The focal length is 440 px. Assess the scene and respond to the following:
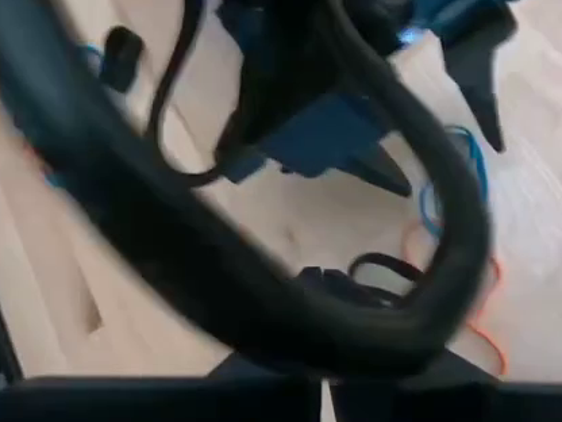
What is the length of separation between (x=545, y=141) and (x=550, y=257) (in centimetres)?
7.1

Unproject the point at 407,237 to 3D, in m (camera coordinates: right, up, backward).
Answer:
(0.082, -0.017, -0.284)

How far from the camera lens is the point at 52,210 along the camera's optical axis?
383 millimetres

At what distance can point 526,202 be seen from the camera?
26.6cm

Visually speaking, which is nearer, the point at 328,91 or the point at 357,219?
the point at 328,91

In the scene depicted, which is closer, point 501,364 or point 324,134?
point 324,134

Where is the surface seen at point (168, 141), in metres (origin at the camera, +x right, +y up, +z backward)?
(-0.092, 0.057, -0.357)

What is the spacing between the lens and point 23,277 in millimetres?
382

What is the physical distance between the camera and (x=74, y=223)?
1.225 ft

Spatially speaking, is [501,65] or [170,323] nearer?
[501,65]

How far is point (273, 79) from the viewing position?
0.495ft

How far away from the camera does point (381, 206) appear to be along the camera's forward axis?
0.961 ft

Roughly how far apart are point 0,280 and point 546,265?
16.94 inches

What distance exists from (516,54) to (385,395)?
0.289 meters

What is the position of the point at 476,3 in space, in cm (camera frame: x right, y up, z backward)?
(7.4, 7.9, -16.5)

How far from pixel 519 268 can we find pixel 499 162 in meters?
0.066

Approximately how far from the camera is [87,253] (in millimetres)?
364

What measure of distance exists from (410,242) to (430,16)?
14.8cm

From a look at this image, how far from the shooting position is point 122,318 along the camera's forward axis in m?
0.344

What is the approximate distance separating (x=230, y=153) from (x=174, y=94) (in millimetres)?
160

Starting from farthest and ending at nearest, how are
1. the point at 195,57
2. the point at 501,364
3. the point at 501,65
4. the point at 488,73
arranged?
1. the point at 195,57
2. the point at 501,65
3. the point at 501,364
4. the point at 488,73

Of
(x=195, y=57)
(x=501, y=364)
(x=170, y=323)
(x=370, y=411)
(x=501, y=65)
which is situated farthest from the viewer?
(x=195, y=57)

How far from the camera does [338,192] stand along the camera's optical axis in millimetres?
304
